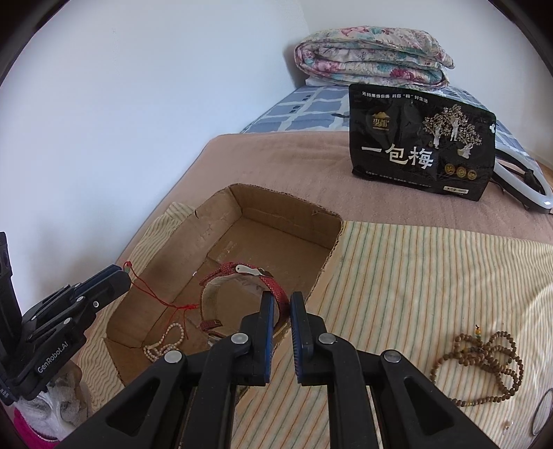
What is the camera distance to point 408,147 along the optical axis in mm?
253

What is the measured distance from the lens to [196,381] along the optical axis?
58 mm

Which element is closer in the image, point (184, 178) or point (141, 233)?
point (141, 233)

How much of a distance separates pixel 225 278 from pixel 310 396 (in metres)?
0.137

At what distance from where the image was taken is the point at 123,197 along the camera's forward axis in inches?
14.14

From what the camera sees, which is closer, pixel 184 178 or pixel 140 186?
pixel 140 186

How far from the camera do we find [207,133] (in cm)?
54.0

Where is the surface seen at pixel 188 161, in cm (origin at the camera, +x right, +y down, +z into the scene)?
(-22.5, -16.5, 50.5)

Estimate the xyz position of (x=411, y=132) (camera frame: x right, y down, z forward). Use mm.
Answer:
(190, -134, 240)

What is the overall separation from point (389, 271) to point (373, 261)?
0.022 meters

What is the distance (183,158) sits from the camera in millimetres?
487

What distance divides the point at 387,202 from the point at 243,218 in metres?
0.209

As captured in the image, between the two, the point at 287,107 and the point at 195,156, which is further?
the point at 287,107

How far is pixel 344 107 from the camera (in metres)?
0.586

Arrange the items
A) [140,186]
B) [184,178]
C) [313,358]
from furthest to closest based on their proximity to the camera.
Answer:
[184,178]
[140,186]
[313,358]

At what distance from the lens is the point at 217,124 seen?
564mm

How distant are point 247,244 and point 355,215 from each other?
0.149m

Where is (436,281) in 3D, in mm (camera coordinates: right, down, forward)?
(176, 59, 182)

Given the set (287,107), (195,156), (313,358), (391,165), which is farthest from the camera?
(287,107)

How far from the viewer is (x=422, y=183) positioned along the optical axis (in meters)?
0.269

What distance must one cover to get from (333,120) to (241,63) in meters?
0.390

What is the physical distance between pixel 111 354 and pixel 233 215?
9.63 inches

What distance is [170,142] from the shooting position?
441 millimetres
